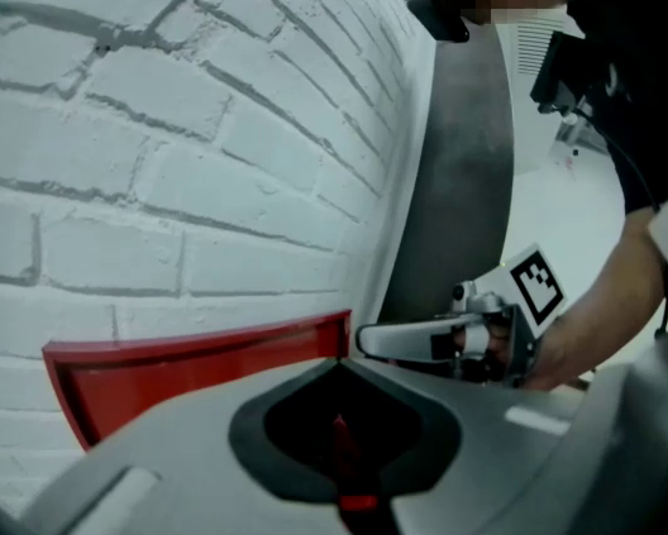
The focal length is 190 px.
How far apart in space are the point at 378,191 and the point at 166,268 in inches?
13.52

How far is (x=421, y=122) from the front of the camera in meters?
0.363

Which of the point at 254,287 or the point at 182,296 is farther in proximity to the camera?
the point at 254,287

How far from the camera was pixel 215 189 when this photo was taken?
139mm

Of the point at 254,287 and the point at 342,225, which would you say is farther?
the point at 342,225

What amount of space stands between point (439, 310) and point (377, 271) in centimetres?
14.5

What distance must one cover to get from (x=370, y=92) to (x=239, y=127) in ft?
0.803

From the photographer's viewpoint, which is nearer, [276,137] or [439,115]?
[276,137]

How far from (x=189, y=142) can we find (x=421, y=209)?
0.400 m

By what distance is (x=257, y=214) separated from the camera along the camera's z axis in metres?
0.177

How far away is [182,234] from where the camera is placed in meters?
0.129

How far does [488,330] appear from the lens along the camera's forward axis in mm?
128

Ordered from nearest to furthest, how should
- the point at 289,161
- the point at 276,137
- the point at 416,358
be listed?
1. the point at 416,358
2. the point at 276,137
3. the point at 289,161

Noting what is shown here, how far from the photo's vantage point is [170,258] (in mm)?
125

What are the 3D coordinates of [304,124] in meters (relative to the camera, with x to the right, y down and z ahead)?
(-0.032, -0.162, 0.184)

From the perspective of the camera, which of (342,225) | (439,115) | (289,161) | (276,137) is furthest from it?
(439,115)

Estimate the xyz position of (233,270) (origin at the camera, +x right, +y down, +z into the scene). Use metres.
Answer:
(-0.099, 0.003, 0.174)

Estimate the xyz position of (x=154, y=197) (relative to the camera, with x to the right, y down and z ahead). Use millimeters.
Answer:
(-132, -52, 104)

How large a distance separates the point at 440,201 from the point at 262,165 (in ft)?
1.132

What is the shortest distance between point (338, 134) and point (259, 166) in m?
0.130

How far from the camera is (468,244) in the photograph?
1.045 feet

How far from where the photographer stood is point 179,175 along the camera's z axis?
113mm

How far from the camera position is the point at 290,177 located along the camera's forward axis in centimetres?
19.4
